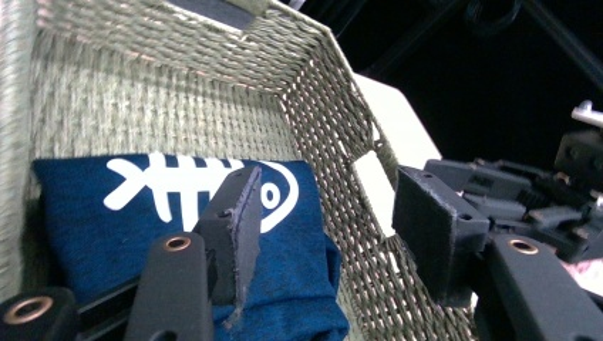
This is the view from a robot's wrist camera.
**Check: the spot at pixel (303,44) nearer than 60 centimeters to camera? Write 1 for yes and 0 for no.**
1

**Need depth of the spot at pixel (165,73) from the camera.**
Approx. 31.8 centimeters.

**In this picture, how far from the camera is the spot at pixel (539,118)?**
Approx. 126.7 centimeters.

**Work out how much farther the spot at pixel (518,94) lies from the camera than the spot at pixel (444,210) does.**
Approx. 125.1 centimeters.

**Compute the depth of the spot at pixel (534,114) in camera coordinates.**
Approx. 128.1 centimeters.

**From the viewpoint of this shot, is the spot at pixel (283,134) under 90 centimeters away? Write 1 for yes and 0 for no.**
1

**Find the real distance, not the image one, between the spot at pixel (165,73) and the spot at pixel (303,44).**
Approx. 15.3 centimeters.

